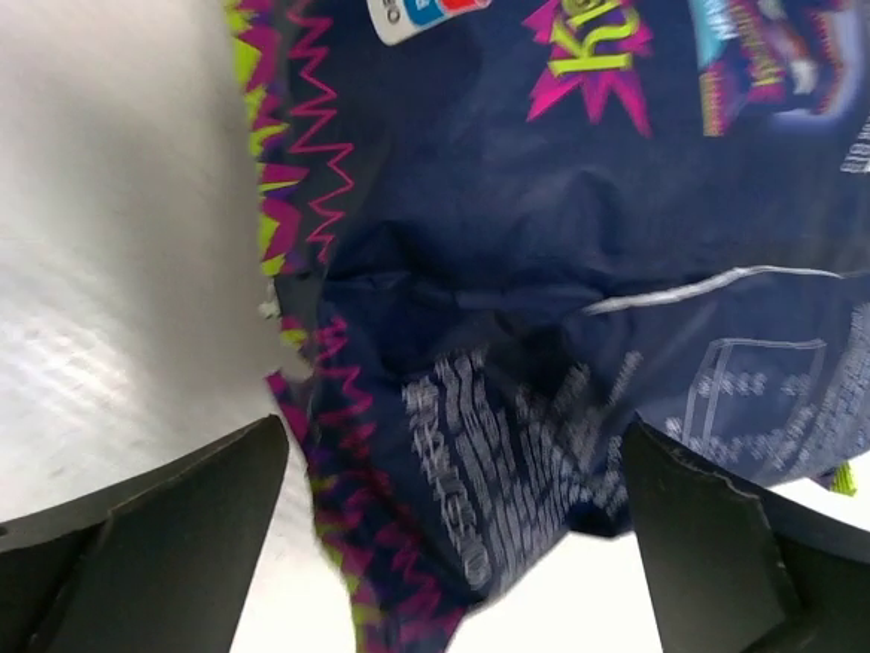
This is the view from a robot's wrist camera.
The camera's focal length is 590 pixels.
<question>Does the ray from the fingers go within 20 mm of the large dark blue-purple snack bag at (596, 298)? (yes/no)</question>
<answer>no</answer>
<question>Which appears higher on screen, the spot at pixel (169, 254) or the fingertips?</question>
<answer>the spot at pixel (169, 254)</answer>
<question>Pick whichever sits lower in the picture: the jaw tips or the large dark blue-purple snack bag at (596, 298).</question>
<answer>the jaw tips</answer>
